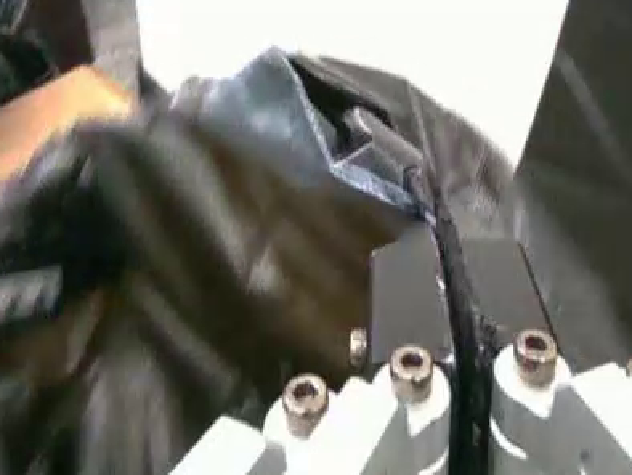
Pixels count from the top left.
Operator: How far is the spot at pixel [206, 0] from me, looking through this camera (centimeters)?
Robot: 66.4 cm.
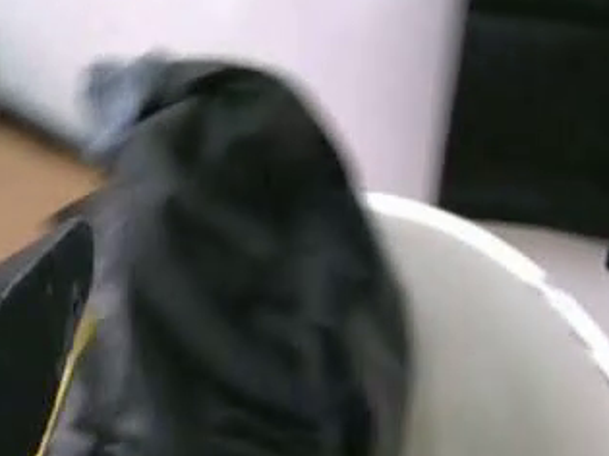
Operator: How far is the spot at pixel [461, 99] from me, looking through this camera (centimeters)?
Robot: 42.0 cm.
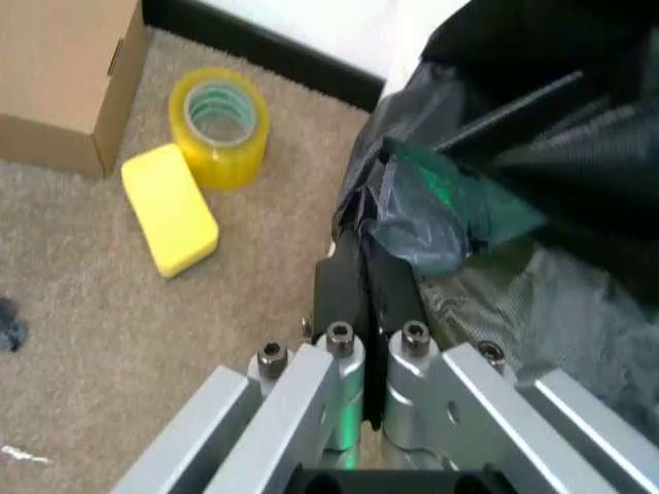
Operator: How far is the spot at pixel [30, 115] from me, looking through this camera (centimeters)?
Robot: 32.6 cm.
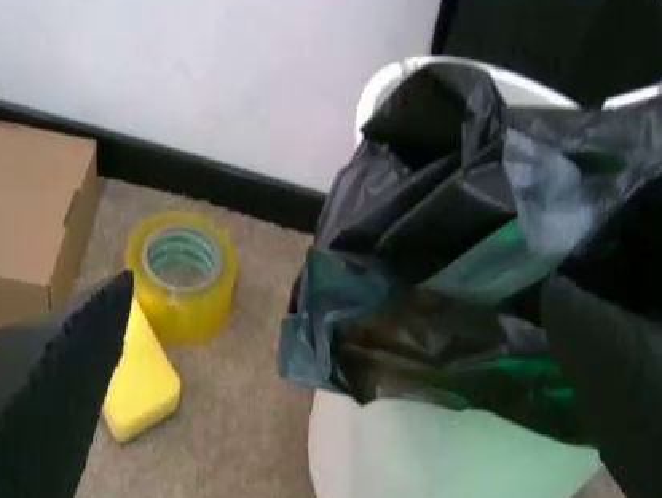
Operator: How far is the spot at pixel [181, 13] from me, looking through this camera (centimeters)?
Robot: 57.4 cm.
